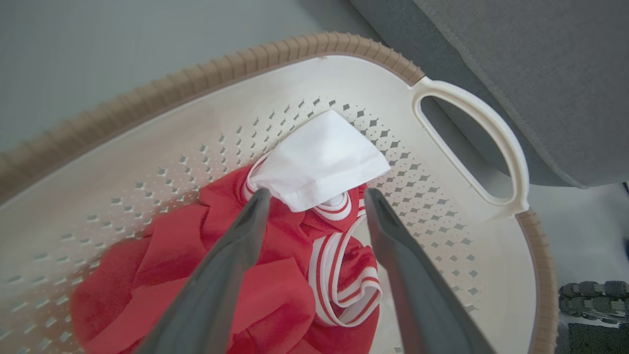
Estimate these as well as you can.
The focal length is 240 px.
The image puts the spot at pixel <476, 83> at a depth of 26.0 cm.
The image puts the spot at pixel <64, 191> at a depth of 8.3 cm.
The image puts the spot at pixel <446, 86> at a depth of 15.0 cm.
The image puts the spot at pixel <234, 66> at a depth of 10.6 cm.
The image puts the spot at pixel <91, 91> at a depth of 20.0 cm.
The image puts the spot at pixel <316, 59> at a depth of 14.2 cm.
